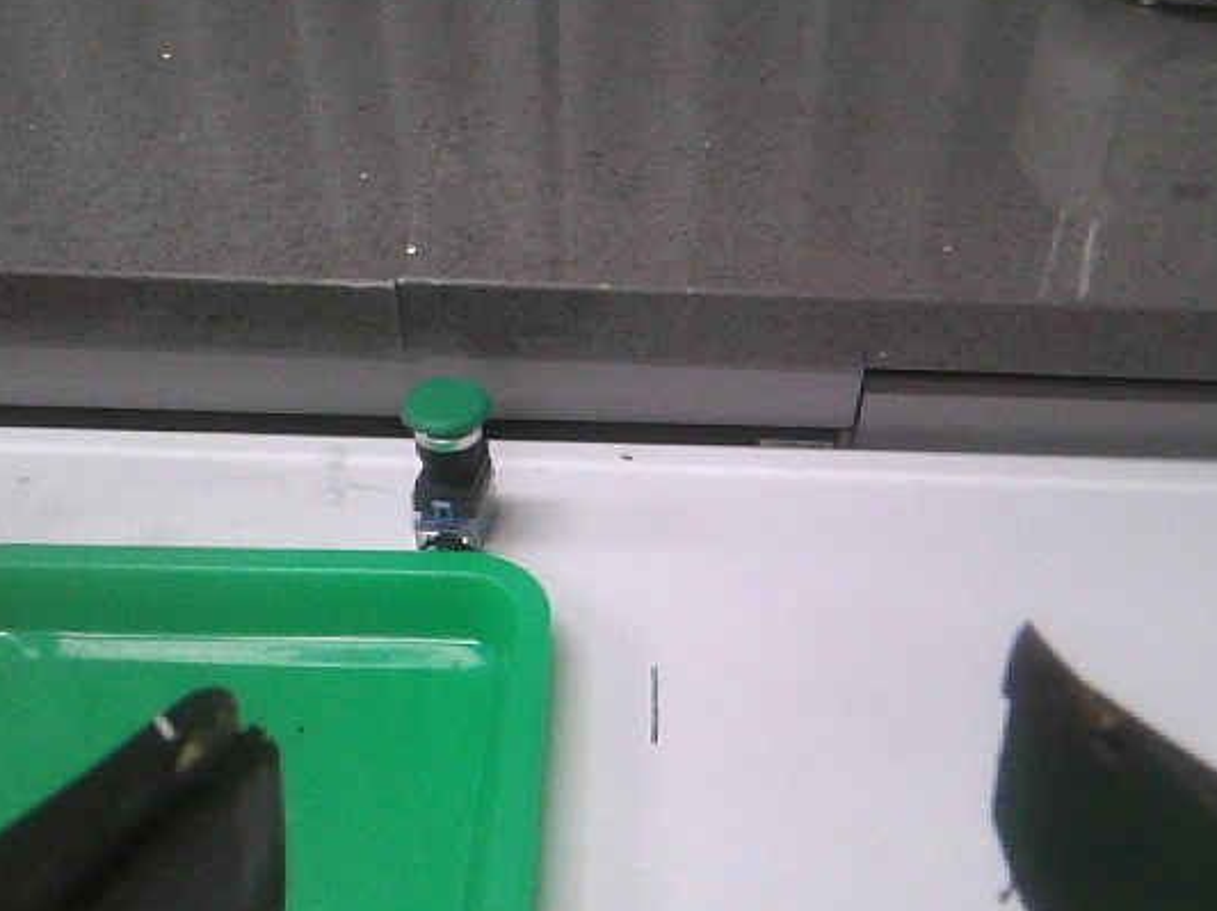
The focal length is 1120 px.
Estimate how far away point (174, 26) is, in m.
0.772
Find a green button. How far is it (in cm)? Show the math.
Pixel: (444, 405)
Opposite edges: (403, 407), (489, 407)
Size in the image = 489 − 403 = 86 px
Actual size ≈ 3.7 cm
Depth = focal length × actual size / size in the image = 1120 × 3.7 / 86 = 48.2 cm
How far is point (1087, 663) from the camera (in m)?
0.470
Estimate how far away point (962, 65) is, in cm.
75.1
